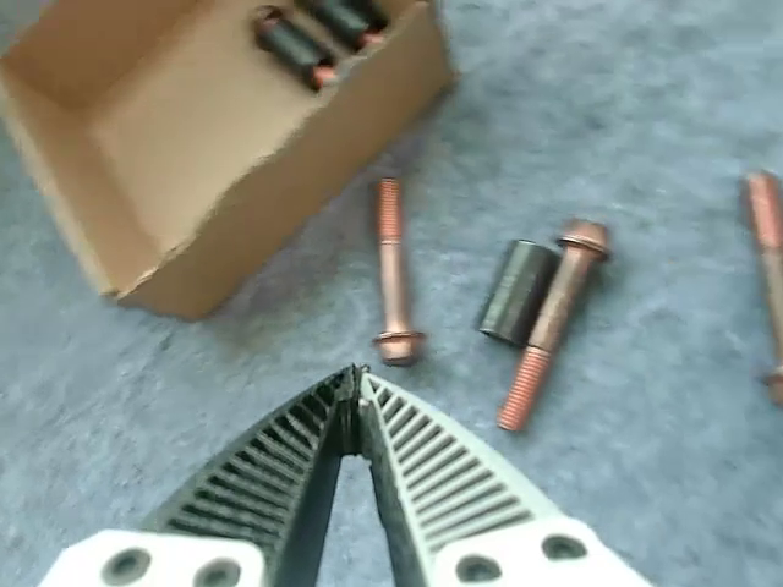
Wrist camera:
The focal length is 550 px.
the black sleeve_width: 1.7cm
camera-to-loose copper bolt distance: 20.4cm
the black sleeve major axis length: 3.4cm
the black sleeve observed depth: 18.3cm
